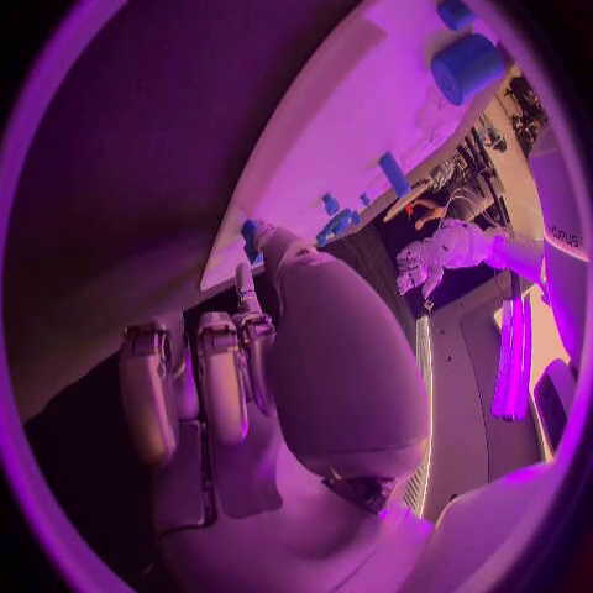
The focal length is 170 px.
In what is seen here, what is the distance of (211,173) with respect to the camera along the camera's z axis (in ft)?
0.247

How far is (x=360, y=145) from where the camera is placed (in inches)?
3.68

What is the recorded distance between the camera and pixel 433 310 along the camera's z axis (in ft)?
7.175

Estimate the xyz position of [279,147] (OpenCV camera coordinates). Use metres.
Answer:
(-0.006, -0.060, 0.071)

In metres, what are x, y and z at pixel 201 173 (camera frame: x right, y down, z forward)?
(-0.047, -0.052, 0.071)

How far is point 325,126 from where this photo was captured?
0.218 ft

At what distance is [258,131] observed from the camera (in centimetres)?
7.0

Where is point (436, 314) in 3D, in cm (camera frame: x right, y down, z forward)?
(234.8, 22.8, 208.7)

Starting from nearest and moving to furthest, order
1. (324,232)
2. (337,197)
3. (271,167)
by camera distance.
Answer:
(271,167), (337,197), (324,232)

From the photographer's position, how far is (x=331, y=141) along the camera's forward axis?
0.258ft

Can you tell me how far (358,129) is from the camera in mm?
77

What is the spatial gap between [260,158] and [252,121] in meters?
0.017

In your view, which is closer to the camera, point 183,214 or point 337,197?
point 183,214

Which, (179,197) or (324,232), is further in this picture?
(324,232)

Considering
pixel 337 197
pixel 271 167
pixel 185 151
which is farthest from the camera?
pixel 337 197

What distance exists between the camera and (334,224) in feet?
0.903

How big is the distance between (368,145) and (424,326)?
2.907 metres

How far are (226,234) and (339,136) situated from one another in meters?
0.097

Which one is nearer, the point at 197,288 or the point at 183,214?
the point at 183,214

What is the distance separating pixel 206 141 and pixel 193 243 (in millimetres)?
69

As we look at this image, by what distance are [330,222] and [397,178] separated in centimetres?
15.5

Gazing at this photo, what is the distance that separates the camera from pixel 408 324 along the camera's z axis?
1.953m
